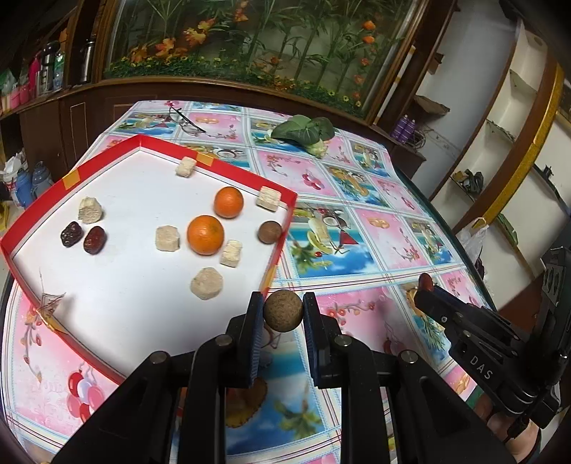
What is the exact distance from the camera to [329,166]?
42.8 centimetres

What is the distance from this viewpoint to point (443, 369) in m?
0.177

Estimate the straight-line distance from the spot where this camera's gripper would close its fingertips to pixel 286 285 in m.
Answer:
0.072

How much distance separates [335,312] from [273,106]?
1191mm

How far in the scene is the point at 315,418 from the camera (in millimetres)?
123

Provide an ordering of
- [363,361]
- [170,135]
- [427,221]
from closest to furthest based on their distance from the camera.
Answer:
1. [363,361]
2. [170,135]
3. [427,221]

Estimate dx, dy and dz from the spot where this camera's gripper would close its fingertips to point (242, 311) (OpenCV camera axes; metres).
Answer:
(-0.031, 0.019, 0.034)

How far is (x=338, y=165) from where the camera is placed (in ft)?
1.482

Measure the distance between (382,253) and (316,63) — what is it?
1261mm

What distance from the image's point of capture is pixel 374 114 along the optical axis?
119.9cm

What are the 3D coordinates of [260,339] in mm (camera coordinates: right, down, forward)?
(-11, 45, 95)

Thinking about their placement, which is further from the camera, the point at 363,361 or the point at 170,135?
the point at 170,135

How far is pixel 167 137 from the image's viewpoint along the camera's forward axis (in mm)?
318

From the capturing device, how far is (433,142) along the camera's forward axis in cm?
129.1

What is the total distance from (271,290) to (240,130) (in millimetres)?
358

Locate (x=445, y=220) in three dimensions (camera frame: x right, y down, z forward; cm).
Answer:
(114.1, -15.4, 123.6)

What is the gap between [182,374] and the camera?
0.064 metres

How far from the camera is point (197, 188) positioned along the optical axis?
239 millimetres

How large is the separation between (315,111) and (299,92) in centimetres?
14.9

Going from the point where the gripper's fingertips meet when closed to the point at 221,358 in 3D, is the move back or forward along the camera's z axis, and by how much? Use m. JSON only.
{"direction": "back", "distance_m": 0.060}

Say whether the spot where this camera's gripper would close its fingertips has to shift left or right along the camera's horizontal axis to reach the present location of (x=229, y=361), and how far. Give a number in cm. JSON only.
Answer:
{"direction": "left", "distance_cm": 2.0}

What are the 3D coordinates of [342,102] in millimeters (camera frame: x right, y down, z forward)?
(376, -879, 1149)

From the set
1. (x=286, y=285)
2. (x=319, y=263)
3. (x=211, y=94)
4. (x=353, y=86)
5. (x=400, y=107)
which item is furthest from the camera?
(x=400, y=107)

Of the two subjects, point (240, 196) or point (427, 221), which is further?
point (427, 221)

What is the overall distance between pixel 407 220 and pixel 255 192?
310mm

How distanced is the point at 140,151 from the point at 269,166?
0.207 m

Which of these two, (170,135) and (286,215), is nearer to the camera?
(286,215)
